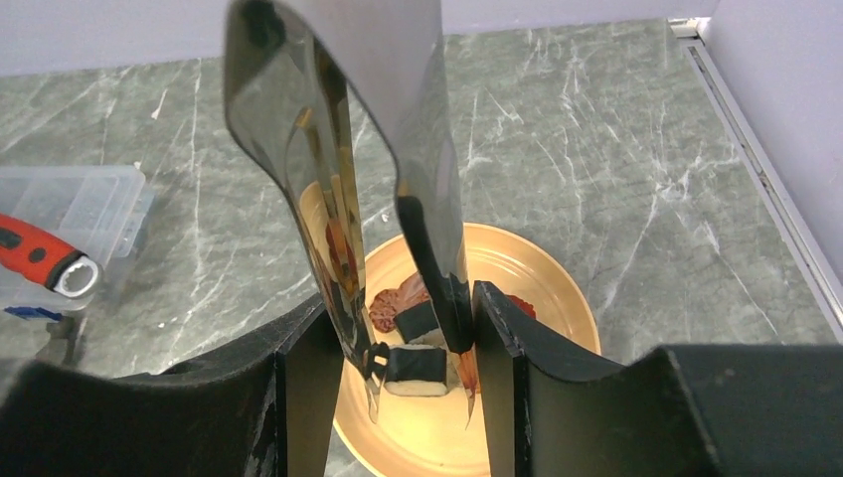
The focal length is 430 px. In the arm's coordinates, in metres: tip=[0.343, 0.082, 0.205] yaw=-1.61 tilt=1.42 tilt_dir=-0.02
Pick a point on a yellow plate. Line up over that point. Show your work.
Yellow plate: at (420, 442)
Going straight down, the gripper lands at: (442, 389)
Gap right in the image ≈ -0.017 m
Gap up in the image ≈ -0.030 m
Image right, in the arm's axes = (cos(yaw), sin(yaw)) = (cos(-1.61), sin(-1.61)) = (-0.039, -0.999)
Image up, in the arm's axes = (-sin(yaw), cos(yaw)) = (0.999, -0.039)
Move = gap right × image right + gap up × image up = -0.017 × (-0.039, -0.999) + (-0.030) × (0.999, -0.039) = (-0.029, 0.018) m
Goal = tip + move = (0.343, 0.082) + (-0.029, 0.018) = (0.314, 0.100) m
Length of the move = √((-0.029)² + 0.018²) = 0.034 m
Lined up to begin with (within 0.02 m)? 0.034 ≥ 0.02, so no
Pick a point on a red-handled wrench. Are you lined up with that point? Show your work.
Red-handled wrench: at (36, 253)
Going straight down, the gripper lands at: (442, 389)
Gap right in the image ≈ -0.308 m
Gap up in the image ≈ 0.095 m
Image right, in the arm's axes = (cos(yaw), sin(yaw)) = (cos(-1.61), sin(-1.61)) = (-0.039, -0.999)
Image up, in the arm's axes = (-sin(yaw), cos(yaw)) = (0.999, -0.039)
Move = gap right × image right + gap up × image up = -0.308 × (-0.039, -0.999) + 0.095 × (0.999, -0.039) = (0.107, 0.304) m
Goal = tip + move = (0.343, 0.082) + (0.107, 0.304) = (0.450, 0.386) m
Length of the move = √(0.107² + 0.304²) = 0.322 m
Lined up (within 0.02 m)? 0.322 ≥ 0.02, so no
